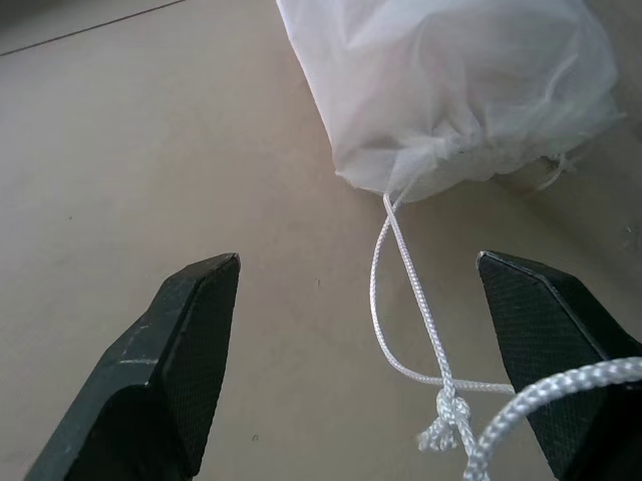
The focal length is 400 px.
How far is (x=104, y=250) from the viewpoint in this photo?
0.15 m

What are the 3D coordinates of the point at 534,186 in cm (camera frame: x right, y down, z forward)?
(13.9, -3.8, 26.0)

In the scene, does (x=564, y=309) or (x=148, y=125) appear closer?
(x=564, y=309)

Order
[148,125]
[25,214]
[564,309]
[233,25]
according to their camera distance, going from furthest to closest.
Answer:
[233,25] > [148,125] > [25,214] > [564,309]

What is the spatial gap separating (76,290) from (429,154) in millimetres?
142

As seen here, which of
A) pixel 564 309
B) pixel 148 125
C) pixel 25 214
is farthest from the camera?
pixel 148 125

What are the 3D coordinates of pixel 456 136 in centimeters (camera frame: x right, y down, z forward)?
(5.2, -4.2, 15.3)

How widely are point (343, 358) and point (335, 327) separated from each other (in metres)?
0.01

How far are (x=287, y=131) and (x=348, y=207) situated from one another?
52mm

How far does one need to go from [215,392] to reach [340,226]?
0.12 meters

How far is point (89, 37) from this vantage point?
196 mm

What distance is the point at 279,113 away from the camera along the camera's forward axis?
0.21 m

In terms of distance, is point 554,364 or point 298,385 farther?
point 298,385

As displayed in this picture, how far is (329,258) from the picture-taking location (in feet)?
0.60

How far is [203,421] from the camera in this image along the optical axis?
0.234ft

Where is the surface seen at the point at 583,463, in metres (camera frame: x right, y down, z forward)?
(0.041, 0.035, 0.062)

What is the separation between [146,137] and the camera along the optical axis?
0.589 feet

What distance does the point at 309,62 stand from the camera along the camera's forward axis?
188mm

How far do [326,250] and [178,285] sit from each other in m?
0.11

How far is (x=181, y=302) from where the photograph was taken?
0.07 m

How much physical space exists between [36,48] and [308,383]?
198 mm

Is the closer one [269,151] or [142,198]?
[142,198]

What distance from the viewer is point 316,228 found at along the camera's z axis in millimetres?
187
